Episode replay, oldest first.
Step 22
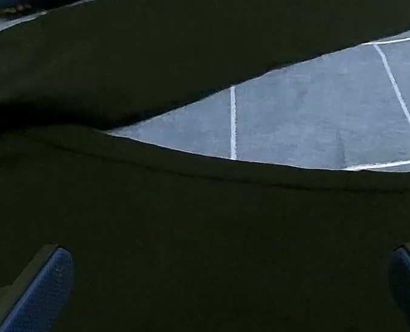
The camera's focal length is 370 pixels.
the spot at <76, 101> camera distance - 0.269m.
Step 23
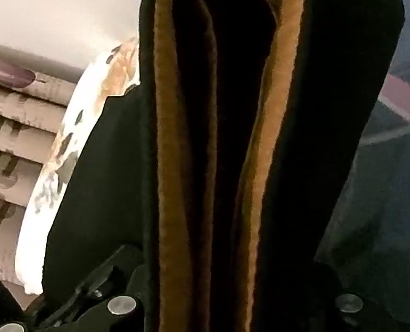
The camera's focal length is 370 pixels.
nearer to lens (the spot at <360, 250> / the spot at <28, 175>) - The spot at <360, 250>.
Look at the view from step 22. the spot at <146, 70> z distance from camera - 0.292m.
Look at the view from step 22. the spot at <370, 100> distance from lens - 0.246m.
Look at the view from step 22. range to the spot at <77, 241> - 0.202m.
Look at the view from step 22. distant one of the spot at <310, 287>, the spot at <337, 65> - The spot at <337, 65>.
